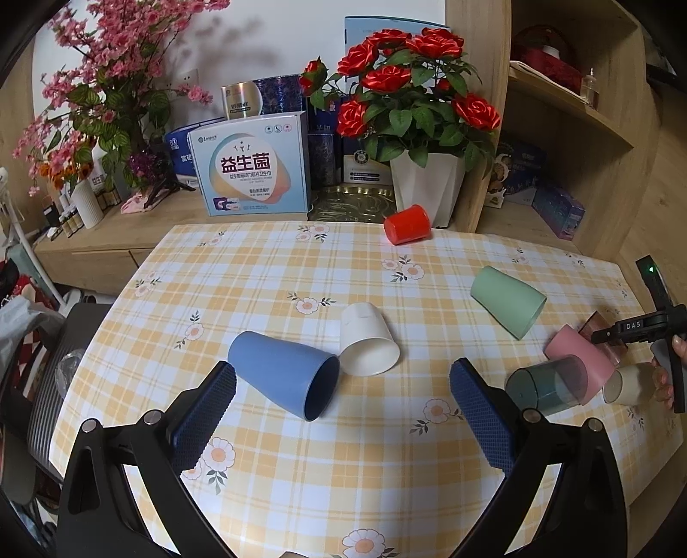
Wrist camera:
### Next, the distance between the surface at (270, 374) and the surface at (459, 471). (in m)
About 0.212 m

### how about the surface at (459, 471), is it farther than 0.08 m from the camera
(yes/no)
Yes

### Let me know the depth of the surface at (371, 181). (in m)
About 0.705 m

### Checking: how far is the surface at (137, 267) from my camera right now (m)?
About 0.618 m

